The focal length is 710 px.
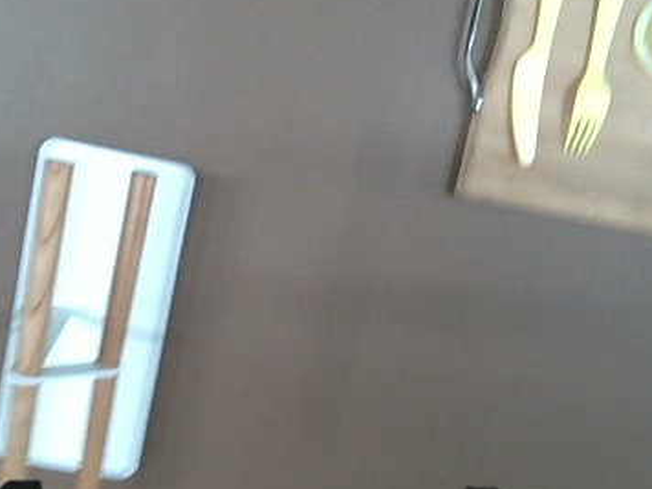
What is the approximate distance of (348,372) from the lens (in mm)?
546

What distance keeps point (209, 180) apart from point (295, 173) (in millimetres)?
61

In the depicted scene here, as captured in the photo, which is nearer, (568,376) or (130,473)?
(130,473)

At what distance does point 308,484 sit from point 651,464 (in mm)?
293

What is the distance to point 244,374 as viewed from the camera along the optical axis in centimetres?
53.3

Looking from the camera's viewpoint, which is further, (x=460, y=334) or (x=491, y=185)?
(x=460, y=334)

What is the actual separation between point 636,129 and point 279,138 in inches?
10.27

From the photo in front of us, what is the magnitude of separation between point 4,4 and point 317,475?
40.9 centimetres

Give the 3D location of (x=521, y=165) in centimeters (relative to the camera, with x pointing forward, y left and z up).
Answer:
(51.8, -14.0, 5.7)

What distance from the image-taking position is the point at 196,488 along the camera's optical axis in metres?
0.55

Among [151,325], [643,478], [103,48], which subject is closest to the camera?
[103,48]

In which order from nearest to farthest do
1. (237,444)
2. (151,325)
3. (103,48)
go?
1. (103,48)
2. (151,325)
3. (237,444)

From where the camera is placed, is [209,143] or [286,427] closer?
[209,143]

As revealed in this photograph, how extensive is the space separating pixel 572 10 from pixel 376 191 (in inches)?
7.29

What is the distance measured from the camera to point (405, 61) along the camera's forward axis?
0.51 m

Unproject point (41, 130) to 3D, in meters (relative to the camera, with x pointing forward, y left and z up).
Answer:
(0.477, 0.194, 0.077)

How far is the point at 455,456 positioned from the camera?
0.57 metres

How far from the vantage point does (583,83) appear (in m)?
0.51

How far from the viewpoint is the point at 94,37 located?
0.47m

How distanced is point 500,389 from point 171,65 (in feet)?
1.16

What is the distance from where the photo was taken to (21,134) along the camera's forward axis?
47.5 centimetres

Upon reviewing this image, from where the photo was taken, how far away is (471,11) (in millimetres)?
507

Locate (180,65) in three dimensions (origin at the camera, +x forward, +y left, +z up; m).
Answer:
(0.483, 0.100, 0.122)
